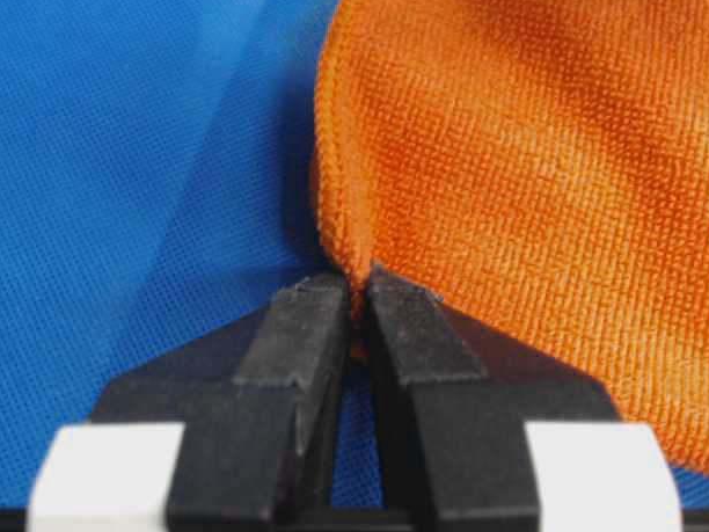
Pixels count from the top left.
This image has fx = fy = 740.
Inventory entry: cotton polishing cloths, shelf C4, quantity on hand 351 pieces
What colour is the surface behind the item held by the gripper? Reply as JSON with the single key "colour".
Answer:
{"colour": "blue"}
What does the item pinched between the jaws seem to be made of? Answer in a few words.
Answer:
Soft, textured woven fabric
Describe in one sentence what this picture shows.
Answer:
A gripper with two dark jaws is pinching the edge of an orange textured cloth above a blue woven-looking surface.
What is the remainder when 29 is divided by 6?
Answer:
The remainder is 5.
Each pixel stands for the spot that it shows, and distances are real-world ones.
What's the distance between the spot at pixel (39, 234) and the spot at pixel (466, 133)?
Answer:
9.6 centimetres
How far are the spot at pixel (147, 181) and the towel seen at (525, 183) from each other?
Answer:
8.4 centimetres
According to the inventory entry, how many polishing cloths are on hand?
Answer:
There are 351 pieces on hand.
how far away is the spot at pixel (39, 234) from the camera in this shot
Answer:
15.7 centimetres
